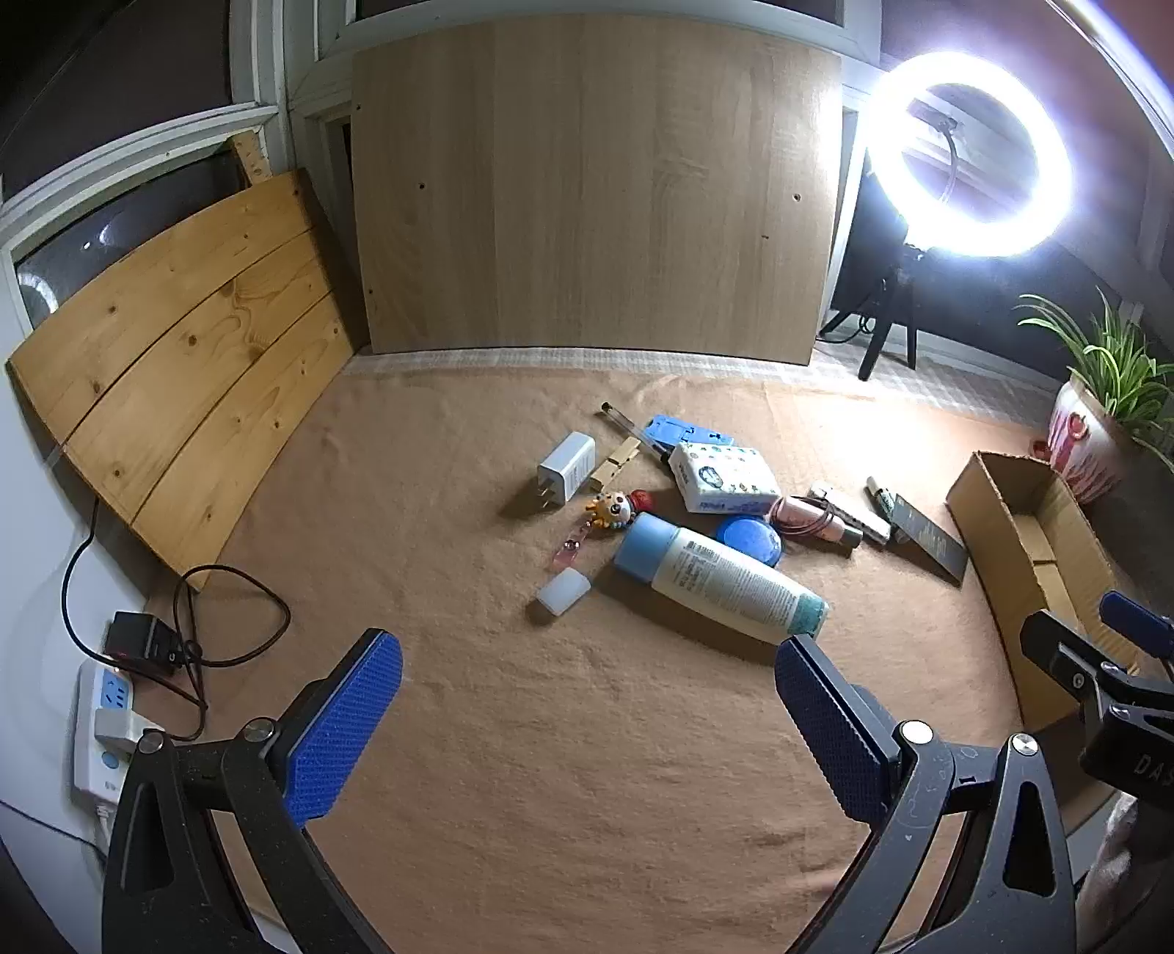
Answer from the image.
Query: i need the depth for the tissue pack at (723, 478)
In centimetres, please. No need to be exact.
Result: 32
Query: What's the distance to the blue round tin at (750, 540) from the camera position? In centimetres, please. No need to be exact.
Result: 31
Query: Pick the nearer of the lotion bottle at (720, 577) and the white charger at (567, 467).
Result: lotion bottle
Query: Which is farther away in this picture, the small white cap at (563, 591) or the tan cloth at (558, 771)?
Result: small white cap
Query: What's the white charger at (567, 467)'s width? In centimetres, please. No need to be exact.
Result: 4
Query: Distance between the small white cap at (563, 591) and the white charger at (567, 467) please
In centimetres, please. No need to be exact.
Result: 9
